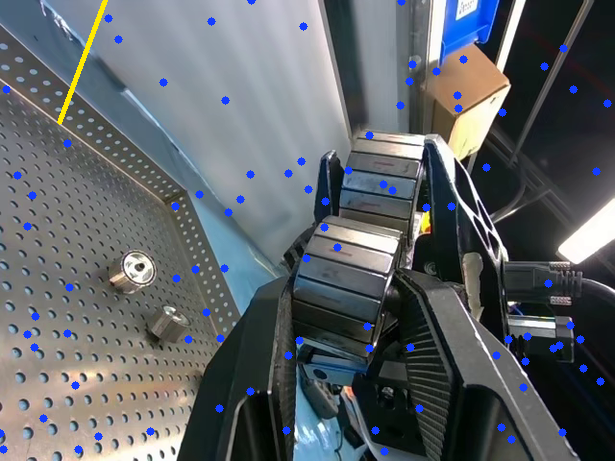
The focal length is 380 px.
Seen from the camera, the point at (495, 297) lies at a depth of 12.5 cm.
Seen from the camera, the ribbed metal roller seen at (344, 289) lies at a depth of 9.2 cm.
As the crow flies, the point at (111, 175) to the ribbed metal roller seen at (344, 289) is 49.4 cm.
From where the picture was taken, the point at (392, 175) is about 11.2 cm away.
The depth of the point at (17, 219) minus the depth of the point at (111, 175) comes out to -19.8 cm.
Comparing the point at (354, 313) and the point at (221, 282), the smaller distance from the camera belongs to the point at (354, 313).
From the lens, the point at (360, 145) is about 12.1 cm away.
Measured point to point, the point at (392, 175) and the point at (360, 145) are 1.6 cm apart.
